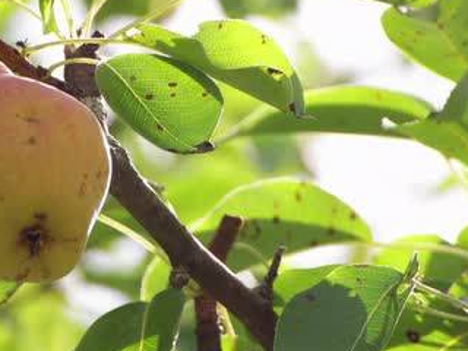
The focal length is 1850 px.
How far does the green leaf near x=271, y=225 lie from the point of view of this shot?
75.6 centimeters
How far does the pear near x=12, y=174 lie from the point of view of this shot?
53.9 centimeters
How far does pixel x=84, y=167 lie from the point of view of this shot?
55.1 centimeters
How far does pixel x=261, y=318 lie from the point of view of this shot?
63.9 centimeters
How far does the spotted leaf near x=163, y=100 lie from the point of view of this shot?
61.5 centimeters
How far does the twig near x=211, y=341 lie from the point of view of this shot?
66.0 centimeters
